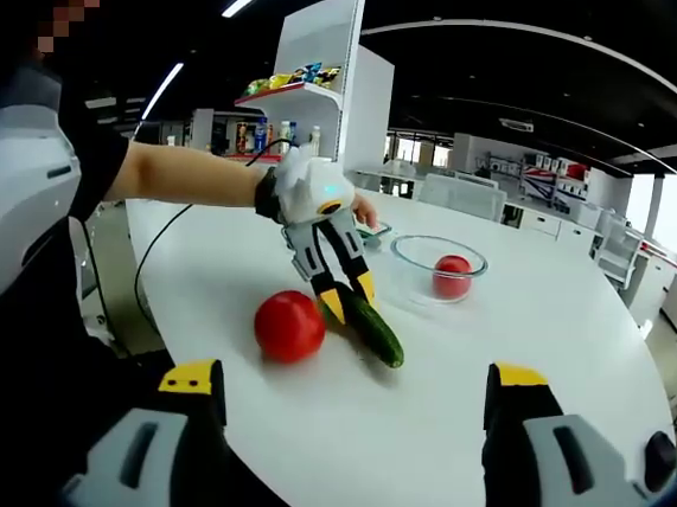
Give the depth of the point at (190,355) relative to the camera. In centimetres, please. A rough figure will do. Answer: approximately 23 cm
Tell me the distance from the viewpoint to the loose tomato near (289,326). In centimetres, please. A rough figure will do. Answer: approximately 23 cm
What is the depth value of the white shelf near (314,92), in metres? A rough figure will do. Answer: approximately 1.06 m
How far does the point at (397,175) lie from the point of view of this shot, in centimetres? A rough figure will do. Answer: approximately 265 cm
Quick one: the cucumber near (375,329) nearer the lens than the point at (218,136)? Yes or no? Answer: yes
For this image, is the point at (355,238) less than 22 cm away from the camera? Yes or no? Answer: no
